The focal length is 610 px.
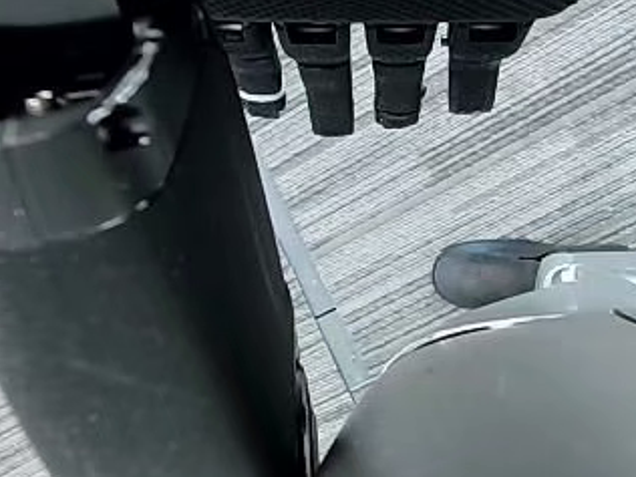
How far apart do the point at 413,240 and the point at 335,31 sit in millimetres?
503

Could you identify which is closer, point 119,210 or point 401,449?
point 119,210

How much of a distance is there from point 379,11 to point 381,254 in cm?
54.3

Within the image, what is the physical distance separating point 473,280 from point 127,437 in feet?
1.779

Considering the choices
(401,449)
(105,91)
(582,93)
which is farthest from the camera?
(582,93)

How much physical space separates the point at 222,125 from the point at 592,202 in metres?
0.555

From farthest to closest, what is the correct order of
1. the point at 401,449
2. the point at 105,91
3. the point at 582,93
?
1. the point at 582,93
2. the point at 401,449
3. the point at 105,91

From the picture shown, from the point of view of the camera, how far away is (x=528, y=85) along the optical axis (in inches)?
21.90

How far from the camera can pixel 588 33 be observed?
0.537 metres

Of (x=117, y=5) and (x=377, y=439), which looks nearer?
(x=117, y=5)

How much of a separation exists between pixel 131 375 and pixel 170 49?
3.5 cm

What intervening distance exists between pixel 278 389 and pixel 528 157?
533 millimetres

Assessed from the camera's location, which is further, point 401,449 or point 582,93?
point 582,93

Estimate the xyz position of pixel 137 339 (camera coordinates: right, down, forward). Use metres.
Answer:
(-0.019, 0.010, 0.066)

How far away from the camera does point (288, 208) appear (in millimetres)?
634

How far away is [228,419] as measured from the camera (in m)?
0.075

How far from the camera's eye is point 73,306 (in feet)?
0.208

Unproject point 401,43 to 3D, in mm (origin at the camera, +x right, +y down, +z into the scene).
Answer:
(16, -38, 114)

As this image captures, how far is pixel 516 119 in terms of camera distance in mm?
563

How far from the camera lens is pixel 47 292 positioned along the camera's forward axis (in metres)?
0.062

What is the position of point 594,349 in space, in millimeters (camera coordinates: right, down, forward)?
(43, 17, 96)

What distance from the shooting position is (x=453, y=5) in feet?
0.234

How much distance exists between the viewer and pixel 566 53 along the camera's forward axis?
0.544 meters
